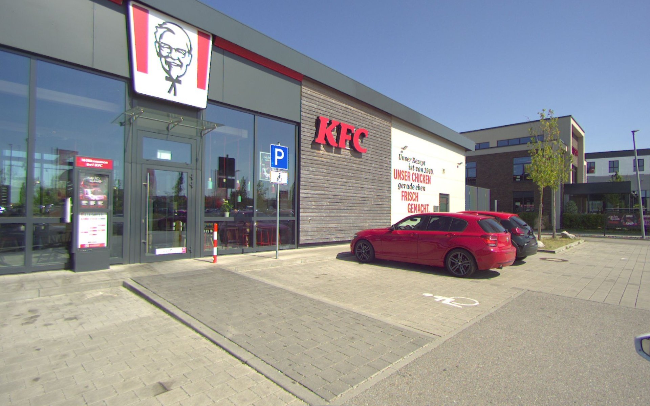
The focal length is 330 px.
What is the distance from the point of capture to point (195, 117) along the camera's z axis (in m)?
8.69

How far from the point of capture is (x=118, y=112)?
24.8ft

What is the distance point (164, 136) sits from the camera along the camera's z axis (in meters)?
8.21

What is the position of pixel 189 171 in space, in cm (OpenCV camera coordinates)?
(-357, -84, 861)

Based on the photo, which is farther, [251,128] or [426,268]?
[251,128]

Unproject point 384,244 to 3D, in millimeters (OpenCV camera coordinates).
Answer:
(1510, 991, 8812)

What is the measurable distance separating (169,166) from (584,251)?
14.1m

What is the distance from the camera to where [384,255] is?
8.88 m

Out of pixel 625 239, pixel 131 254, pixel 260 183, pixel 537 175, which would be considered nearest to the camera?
pixel 131 254

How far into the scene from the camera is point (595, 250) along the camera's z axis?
1247cm

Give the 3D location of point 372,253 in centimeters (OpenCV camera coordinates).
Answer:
(125, 127, 912)

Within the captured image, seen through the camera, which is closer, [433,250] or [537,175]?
[433,250]

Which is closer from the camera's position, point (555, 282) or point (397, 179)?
point (555, 282)

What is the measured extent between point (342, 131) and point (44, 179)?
8.87 metres

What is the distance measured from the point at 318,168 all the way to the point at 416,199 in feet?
23.8

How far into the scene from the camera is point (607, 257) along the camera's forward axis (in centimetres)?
1074

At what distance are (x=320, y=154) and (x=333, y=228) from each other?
104 inches

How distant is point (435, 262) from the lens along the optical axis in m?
7.91

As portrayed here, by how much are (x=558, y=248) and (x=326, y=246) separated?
9157 millimetres

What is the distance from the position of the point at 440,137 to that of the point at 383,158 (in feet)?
19.7

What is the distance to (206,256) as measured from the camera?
8.46 metres

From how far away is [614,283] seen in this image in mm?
6971

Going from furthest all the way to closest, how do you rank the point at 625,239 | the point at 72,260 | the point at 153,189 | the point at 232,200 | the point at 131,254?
the point at 232,200
the point at 153,189
the point at 625,239
the point at 131,254
the point at 72,260
